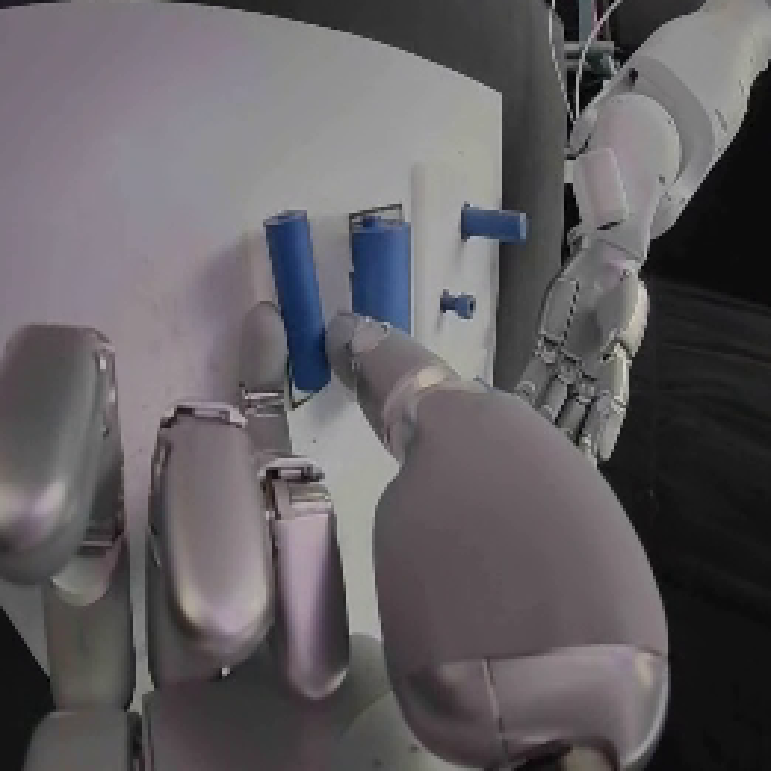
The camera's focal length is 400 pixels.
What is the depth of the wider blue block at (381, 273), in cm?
17.1
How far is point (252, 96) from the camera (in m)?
0.130
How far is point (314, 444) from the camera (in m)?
0.191
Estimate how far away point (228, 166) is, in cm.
13.0
